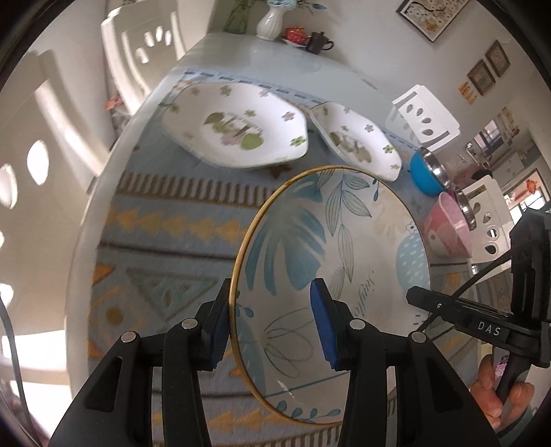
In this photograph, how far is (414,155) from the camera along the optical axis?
368mm

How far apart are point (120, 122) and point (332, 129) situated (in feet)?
3.599

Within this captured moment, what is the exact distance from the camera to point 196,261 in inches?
7.11

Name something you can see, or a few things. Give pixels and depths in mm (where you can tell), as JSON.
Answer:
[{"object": "smaller floral dish", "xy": [358, 141], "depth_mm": 355}, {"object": "blue steel-lined bowl", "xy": [425, 173], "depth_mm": 341}, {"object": "vase", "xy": [270, 22]}, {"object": "pink bowl", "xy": [447, 234], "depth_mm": 260}, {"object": "mat", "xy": [165, 220], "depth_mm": 186}, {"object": "large white floral plate", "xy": [238, 134], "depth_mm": 256}]

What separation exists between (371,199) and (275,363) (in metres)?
0.144

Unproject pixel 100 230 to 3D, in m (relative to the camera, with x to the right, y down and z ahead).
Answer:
(-0.169, 0.001, 0.156)

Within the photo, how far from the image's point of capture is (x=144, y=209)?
0.182m

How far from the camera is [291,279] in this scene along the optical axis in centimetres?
13.4

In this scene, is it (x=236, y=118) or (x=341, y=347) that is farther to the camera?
(x=236, y=118)

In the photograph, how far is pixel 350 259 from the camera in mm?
157

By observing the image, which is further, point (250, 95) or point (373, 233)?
point (250, 95)

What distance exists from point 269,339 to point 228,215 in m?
0.131

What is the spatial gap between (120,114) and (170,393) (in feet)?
3.630

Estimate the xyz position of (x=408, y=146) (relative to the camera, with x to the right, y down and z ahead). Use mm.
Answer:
(389, -237, 483)

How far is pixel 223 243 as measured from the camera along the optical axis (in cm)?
19.7

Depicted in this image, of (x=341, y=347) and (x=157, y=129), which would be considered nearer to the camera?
(x=341, y=347)

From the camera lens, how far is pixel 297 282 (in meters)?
0.136

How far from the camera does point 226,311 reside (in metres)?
0.090
